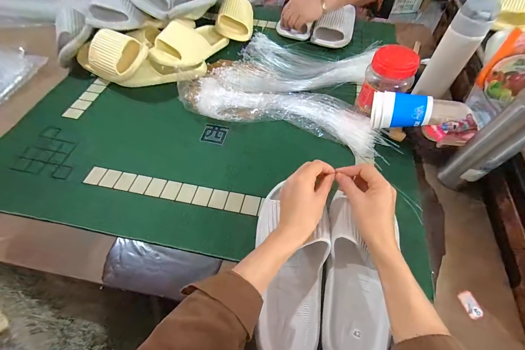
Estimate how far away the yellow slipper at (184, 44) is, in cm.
65.0
